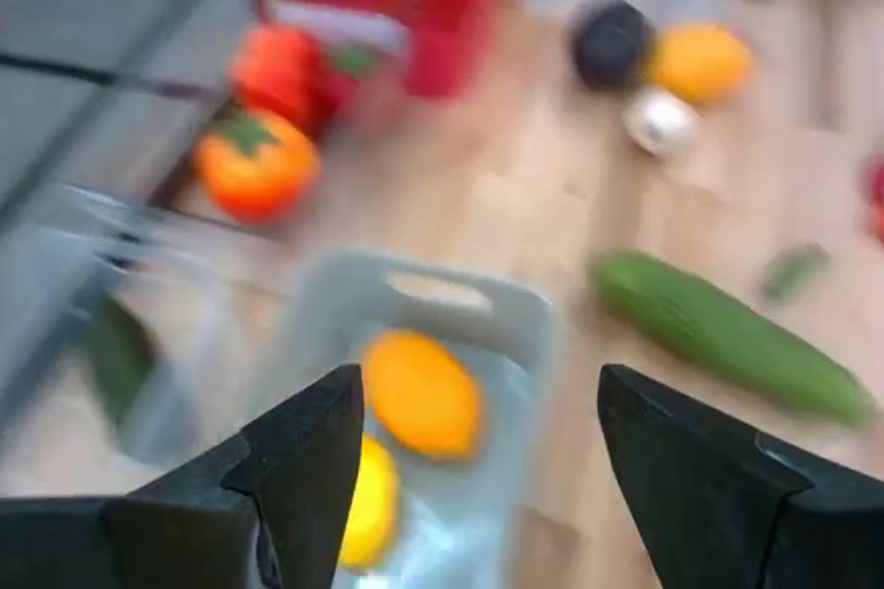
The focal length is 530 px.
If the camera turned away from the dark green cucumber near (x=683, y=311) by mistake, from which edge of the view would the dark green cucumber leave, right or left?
right
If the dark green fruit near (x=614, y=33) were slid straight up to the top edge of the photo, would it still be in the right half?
yes
